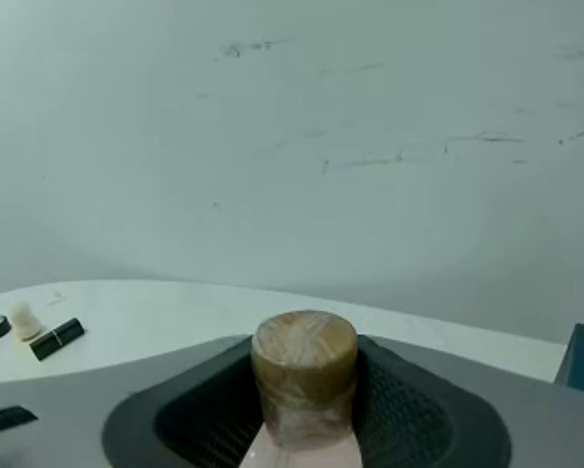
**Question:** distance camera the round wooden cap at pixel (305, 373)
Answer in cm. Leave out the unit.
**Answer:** 8.2

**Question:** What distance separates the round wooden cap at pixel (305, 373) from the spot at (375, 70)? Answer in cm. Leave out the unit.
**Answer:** 27.6

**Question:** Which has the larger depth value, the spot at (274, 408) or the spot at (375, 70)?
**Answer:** spot at (375, 70)

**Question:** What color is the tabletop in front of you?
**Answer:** White

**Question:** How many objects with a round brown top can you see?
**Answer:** There is one object with a round brown top.

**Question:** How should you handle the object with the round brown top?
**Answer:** Grip it gently and keep it upright

